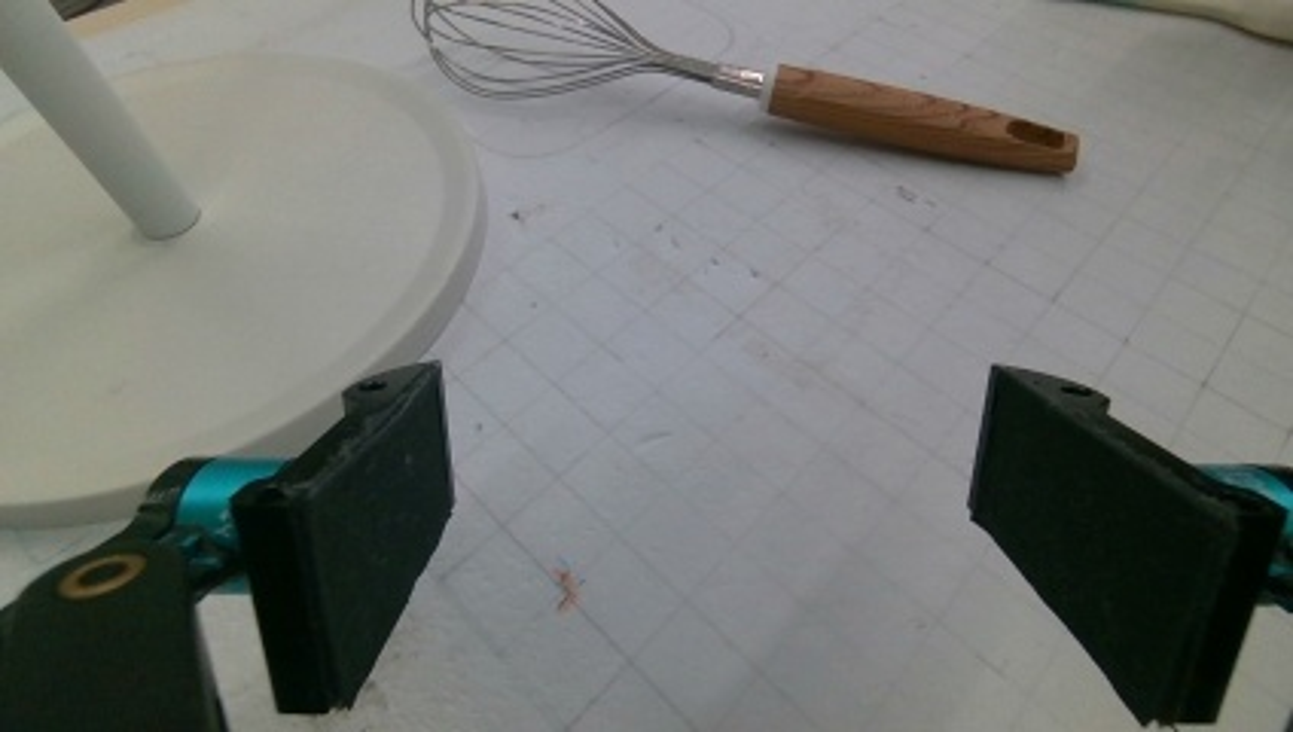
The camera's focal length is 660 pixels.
Could you work out the distance between the whisk at 519,50 and the wooden handle at 913,120? (in mm)
=> approximately 178 mm
I'm about to grab the wooden handle. How wide is it? (in mm)
=> approximately 19 mm
Measure the wooden handle for me, longest side. (in mm)
=> approximately 117 mm
